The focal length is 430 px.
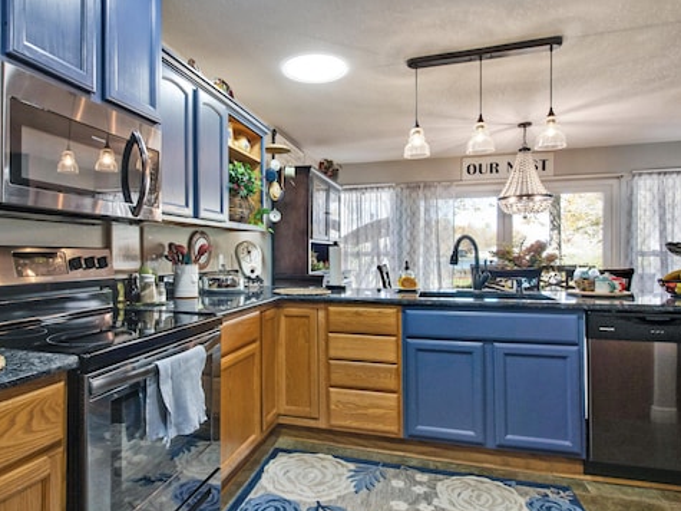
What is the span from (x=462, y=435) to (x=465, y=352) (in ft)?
1.46

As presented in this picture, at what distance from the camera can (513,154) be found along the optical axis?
5.38 m

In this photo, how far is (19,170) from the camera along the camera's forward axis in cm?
116

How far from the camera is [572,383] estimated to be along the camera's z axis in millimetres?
2261

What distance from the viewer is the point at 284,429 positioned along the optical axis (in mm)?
2650

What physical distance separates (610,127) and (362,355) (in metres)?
3.59

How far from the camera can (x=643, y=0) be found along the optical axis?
2.19 meters

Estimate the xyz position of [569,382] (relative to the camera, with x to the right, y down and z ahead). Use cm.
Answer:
(114, 64, 226)

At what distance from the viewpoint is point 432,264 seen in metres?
5.52

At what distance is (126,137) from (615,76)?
3.20 metres

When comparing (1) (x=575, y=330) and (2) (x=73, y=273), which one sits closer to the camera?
(2) (x=73, y=273)

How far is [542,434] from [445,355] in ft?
1.96

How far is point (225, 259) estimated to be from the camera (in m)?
3.11

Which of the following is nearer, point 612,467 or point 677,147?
point 612,467

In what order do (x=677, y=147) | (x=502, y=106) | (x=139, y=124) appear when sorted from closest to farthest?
(x=139, y=124) → (x=502, y=106) → (x=677, y=147)

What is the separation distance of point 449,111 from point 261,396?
9.11 ft

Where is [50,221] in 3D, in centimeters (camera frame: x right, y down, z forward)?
(-115, -13, 164)

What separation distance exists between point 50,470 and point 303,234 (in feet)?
9.64

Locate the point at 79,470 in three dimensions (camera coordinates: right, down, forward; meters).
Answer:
(-0.64, 0.53, 1.02)

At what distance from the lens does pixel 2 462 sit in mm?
831

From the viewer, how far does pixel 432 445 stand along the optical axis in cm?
247

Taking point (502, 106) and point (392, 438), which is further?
point (502, 106)

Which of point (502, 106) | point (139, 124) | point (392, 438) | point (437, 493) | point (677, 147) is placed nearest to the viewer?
point (139, 124)
